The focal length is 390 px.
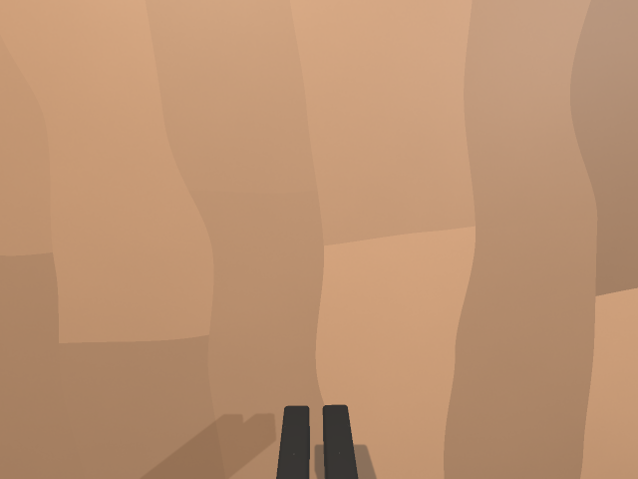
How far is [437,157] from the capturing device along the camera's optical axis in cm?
12.0

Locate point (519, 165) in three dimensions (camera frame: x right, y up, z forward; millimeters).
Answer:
(63, 23, 122)

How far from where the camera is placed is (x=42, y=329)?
0.121m

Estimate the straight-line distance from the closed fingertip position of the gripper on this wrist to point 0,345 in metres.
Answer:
0.102

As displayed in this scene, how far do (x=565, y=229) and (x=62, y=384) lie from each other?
17.0 centimetres

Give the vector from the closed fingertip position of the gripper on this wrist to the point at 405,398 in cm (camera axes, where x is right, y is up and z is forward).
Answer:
(3.0, -0.4, 2.6)

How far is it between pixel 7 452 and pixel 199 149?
11.8cm

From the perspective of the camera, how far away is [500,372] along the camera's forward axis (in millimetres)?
133

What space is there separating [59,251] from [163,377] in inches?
2.00

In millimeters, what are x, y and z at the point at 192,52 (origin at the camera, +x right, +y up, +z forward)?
(-36, 54, 112)

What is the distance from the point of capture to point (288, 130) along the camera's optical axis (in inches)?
4.59

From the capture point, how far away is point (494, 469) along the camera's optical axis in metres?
0.138

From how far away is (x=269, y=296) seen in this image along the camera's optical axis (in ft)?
0.407

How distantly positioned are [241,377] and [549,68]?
0.450 ft

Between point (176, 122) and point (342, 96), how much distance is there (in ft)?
0.163

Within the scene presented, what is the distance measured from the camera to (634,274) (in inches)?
5.12

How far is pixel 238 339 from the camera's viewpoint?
12.5 centimetres

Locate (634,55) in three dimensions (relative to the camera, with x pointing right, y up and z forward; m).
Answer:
(0.097, 0.057, 0.119)

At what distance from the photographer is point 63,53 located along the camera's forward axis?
0.110 m

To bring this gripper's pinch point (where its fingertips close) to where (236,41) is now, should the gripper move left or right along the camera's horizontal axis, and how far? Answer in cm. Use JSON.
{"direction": "left", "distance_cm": 2.3}

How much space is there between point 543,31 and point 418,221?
68 millimetres
